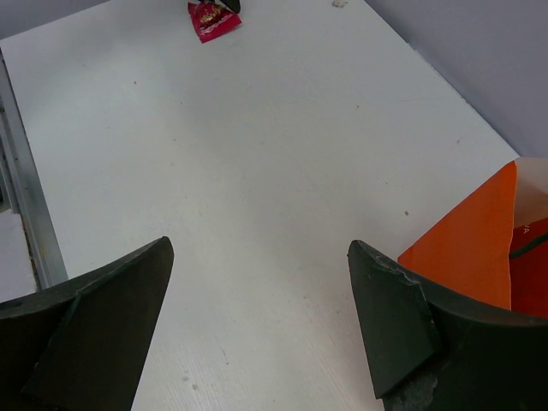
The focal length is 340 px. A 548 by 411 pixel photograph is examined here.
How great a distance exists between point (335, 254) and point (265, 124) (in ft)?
0.83

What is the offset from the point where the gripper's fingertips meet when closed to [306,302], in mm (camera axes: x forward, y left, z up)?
(306, -51, -109)

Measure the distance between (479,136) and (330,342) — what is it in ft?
1.36

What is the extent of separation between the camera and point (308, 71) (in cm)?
61.9

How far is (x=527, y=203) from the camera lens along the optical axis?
0.24m

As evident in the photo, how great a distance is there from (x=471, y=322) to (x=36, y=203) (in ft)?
2.08

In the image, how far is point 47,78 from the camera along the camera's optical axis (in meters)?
0.64

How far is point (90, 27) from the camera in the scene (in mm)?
685

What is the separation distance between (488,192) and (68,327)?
0.890 feet

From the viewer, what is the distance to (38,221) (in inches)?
20.54

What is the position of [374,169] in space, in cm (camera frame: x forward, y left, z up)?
(53.4, -16.0, 6.6)

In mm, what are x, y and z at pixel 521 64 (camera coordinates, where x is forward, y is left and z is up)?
(480, -358, 211)

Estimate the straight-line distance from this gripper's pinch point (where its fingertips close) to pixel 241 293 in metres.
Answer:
0.33

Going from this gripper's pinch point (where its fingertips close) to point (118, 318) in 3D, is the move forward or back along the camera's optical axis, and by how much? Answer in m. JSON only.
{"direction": "back", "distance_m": 0.051}

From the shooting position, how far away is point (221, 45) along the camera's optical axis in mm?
651

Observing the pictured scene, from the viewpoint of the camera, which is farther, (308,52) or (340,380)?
(308,52)

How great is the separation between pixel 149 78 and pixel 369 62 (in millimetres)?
413

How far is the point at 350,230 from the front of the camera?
1.623 feet

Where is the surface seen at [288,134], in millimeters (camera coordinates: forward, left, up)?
(565, -25, 127)

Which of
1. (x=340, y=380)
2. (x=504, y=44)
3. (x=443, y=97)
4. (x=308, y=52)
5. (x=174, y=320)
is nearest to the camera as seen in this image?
(x=340, y=380)

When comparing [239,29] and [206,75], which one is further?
[239,29]

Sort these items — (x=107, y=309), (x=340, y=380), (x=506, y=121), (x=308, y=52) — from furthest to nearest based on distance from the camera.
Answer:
(x=308, y=52) > (x=506, y=121) > (x=340, y=380) > (x=107, y=309)

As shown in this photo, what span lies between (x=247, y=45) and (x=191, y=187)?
1.045ft

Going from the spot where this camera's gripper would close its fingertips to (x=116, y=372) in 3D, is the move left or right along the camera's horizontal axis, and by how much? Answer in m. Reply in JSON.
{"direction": "left", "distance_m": 0.040}

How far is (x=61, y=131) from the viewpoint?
22.96 inches

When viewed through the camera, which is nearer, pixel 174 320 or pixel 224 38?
pixel 174 320

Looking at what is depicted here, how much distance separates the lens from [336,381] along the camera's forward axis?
0.42 meters
